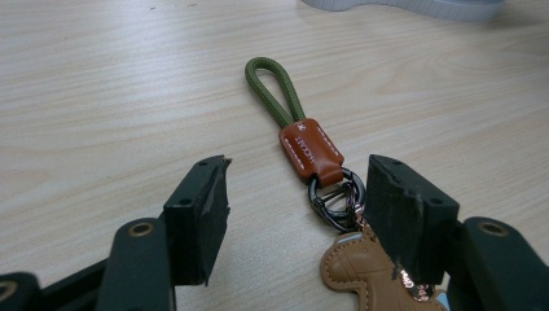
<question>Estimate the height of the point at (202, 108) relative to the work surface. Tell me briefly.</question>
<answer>It's 0 inches up.</answer>
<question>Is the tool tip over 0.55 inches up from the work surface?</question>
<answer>Yes.</answer>
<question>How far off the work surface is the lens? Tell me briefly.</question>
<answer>The camera is at 5 inches.</answer>
